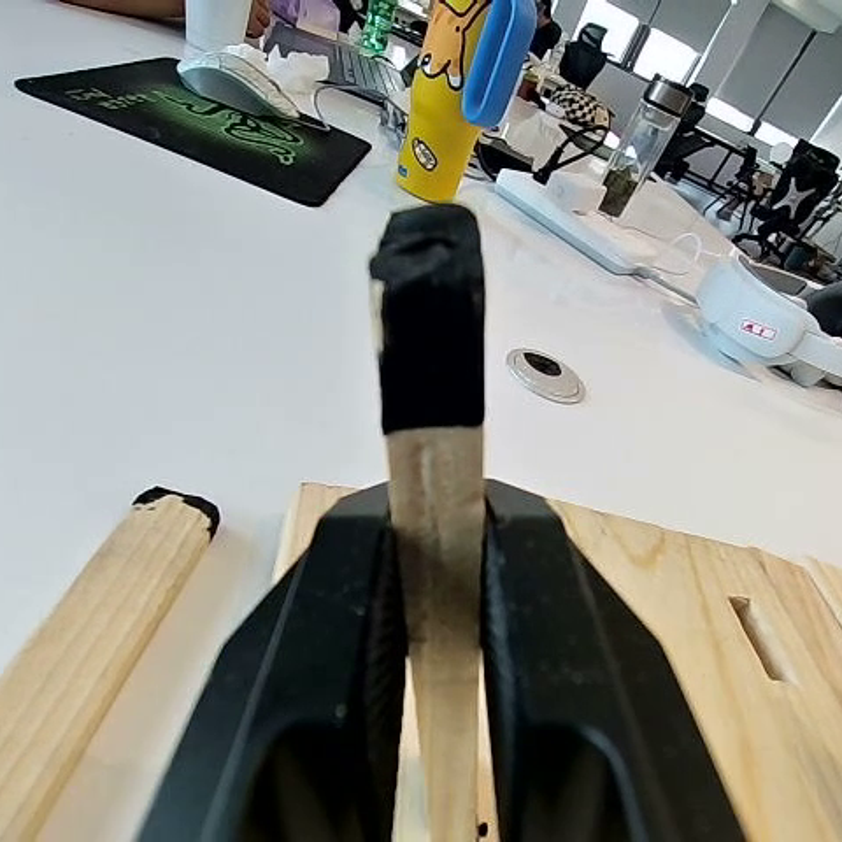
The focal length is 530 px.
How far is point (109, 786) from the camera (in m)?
0.124
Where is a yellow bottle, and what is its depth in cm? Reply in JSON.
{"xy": [472, 51], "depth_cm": 48.2}
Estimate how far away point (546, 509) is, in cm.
8.0
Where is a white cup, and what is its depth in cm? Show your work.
Pixel: (216, 35)
Edges: (186, 25), (246, 25)
Span in the image = 246 - 186 = 60 px
Physical span ≈ 7.4 cm
Depth = focal length × physical span / span in the image = 530 × 7.4 / 60 = 65.4 cm
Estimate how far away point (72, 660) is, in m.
0.133
